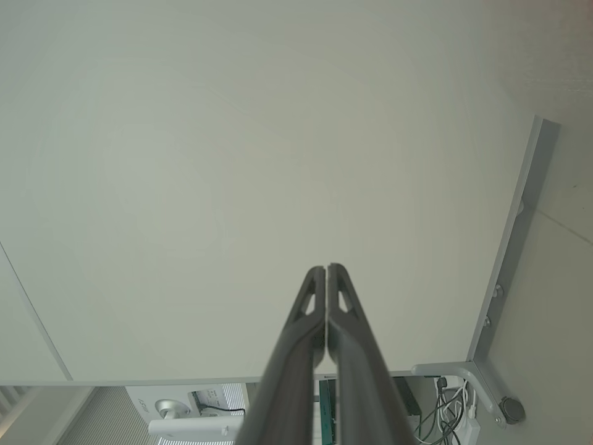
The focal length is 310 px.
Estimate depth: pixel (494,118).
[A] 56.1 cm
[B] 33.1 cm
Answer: A
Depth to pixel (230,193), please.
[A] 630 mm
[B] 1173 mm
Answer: A
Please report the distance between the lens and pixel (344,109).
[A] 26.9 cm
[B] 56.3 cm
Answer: B
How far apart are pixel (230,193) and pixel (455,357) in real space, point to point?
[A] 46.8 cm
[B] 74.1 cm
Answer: B
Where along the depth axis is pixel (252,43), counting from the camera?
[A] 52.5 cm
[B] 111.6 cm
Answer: A
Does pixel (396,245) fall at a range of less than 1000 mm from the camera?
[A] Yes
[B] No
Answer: A
